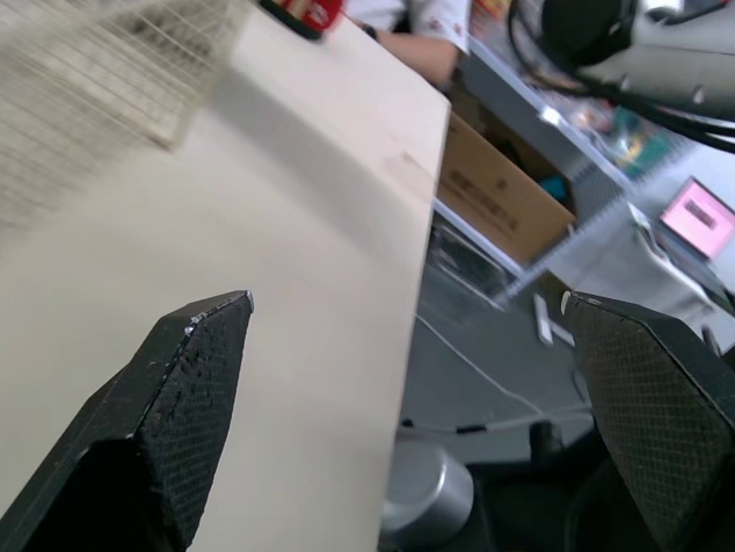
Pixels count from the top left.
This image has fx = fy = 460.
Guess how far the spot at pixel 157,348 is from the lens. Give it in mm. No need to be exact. It's roughly 68mm from the lens.
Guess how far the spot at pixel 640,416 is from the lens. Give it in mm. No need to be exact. It's roughly 74mm from the lens.
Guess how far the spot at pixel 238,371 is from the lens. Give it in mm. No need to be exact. It's roughly 92mm from the lens.
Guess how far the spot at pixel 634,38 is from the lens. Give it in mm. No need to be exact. It's roughly 263mm from the lens.
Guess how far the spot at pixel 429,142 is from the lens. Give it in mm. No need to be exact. It's roughly 515mm from the lens.
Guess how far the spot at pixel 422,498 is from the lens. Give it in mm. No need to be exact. It's roughly 359mm from the lens.
